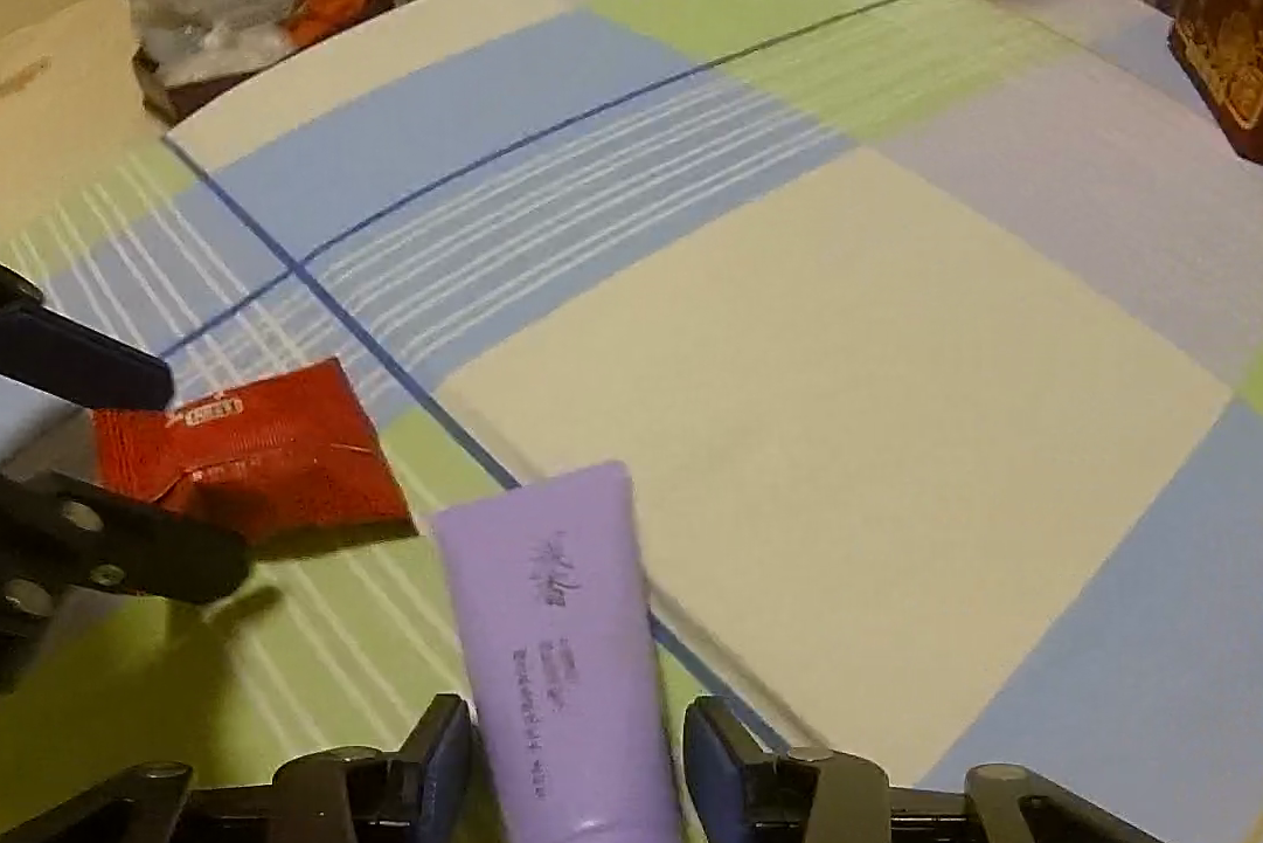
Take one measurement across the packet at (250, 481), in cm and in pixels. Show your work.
Real size ≈ 4.0 cm
Edge pixels: (229, 388), (269, 558)
Size in the image = √((269 − 229)² + (558 − 388)²) = 175 px
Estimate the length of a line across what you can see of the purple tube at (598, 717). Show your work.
Real size ≈ 2.9 cm
Edge pixels: (482, 738), (662, 707)
Size in the image = √((662 − 482)² + (738 − 707)²) = 183 px
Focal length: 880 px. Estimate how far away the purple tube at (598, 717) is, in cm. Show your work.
Distance from the camera = focal length × real size / size in the image = 880 × 2.9 / 183 = 13.9 cm
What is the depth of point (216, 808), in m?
0.085
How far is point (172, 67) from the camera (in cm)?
77.6
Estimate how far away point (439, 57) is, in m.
0.309
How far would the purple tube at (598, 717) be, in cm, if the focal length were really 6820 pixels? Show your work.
Distance from the camera = focal length × real size / size in the image = 6820 × 2.9 / 183 = 108.1 cm
